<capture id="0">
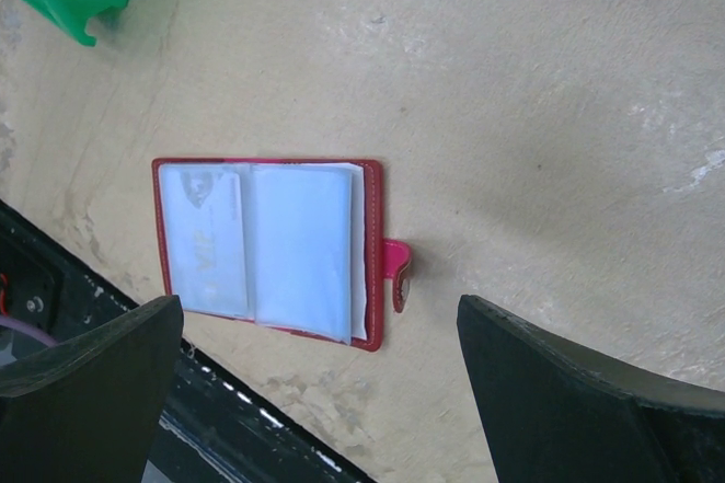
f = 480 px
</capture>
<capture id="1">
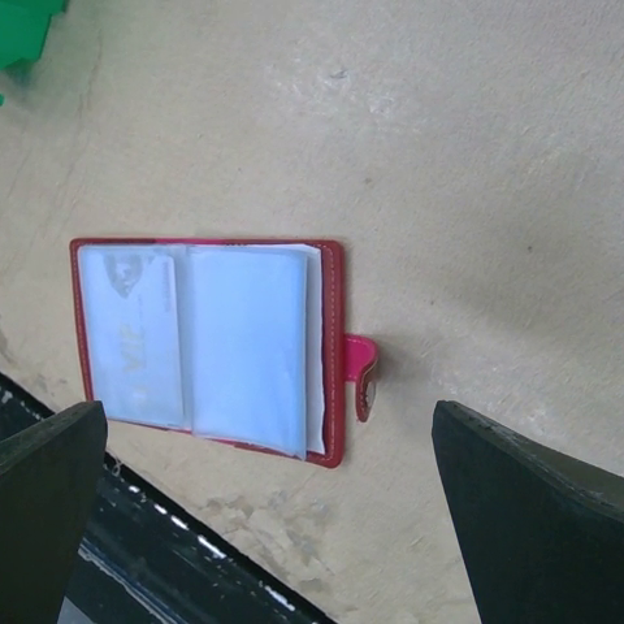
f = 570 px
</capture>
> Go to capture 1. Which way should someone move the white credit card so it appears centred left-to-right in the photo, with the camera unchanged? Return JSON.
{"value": "right"}
